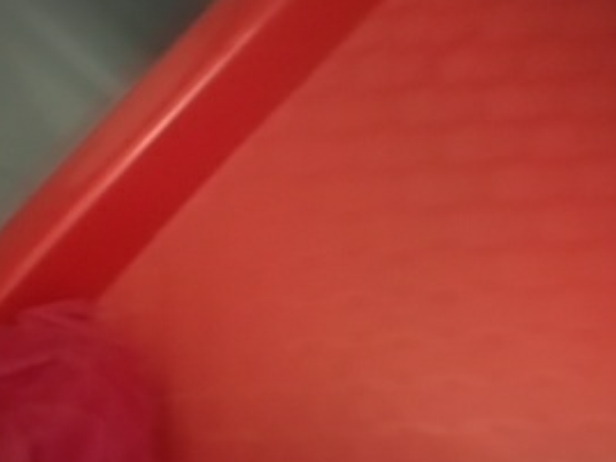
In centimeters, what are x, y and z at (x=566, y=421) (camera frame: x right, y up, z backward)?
(4.6, -3.3, -13.2)

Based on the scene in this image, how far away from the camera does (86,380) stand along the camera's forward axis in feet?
0.38

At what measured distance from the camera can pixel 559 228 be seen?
14.2cm

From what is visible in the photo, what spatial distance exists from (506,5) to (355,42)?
0.03 m

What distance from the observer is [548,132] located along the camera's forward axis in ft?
0.48

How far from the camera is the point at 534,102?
148 millimetres

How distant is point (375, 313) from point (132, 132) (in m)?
0.05

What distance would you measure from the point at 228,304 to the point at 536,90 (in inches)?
2.75

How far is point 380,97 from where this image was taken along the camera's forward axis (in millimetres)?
149

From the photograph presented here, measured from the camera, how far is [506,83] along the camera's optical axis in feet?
0.49

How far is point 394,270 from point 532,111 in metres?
0.04

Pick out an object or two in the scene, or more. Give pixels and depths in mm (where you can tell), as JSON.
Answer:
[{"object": "paper", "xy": [21, 451]}, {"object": "tray", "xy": [493, 265], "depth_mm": 141}]

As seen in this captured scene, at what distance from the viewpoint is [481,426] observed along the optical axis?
133 mm

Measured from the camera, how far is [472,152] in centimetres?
14.6

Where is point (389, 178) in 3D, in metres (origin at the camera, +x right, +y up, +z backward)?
(0.015, 0.010, -0.145)
